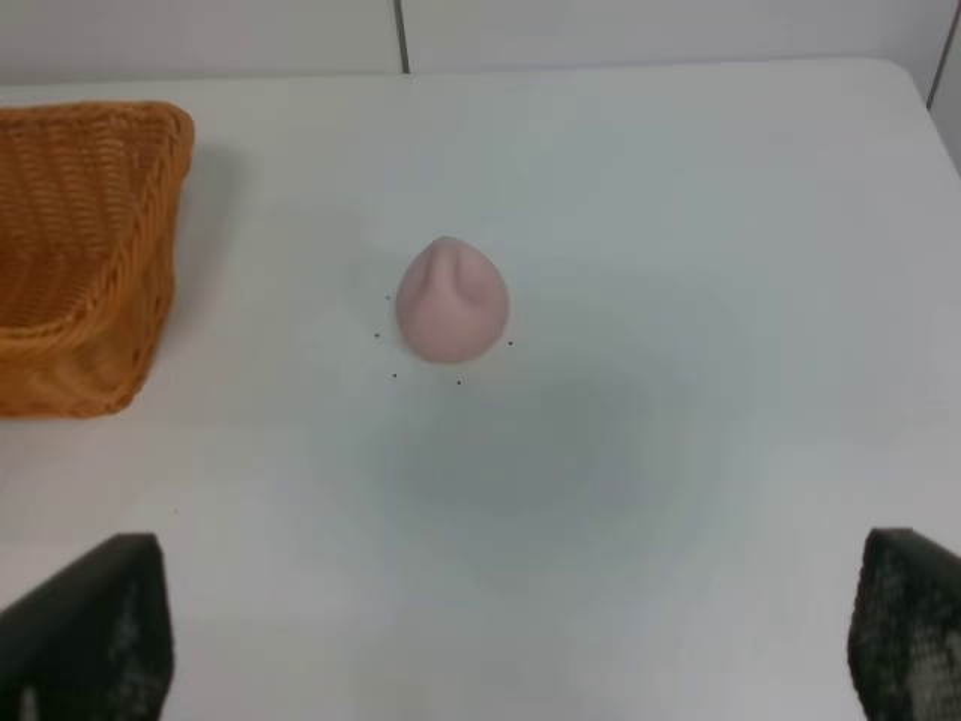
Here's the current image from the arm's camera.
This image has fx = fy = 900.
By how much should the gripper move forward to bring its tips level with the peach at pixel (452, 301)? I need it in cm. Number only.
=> 36.0
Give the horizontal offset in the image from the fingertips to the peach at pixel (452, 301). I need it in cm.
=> 1.6 to the left
